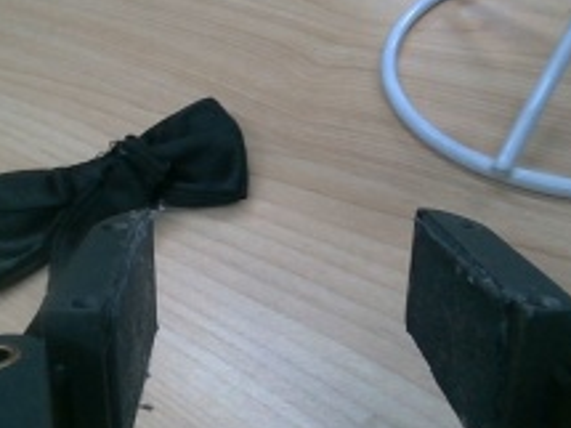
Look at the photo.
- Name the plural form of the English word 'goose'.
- The plural of 'goose' is 'geese'.
- Please report how much more distance separates the camera from the spot at x=192, y=336 than from the spot at x=112, y=259. Tell me briefly.
- 0.074 m more distance.
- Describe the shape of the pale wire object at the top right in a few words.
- Curved, with a straight bar
- The bow at x=104, y=190 is how far from the camera? Tell me briefly.
- Roughly 0.175 m from the viewpoint.
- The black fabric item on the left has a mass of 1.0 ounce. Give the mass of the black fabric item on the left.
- The black fabric item has a mass of 1.0 ounce.
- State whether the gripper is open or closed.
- Open
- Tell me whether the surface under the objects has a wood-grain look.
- Yes, the surface has a light wood-grain look.
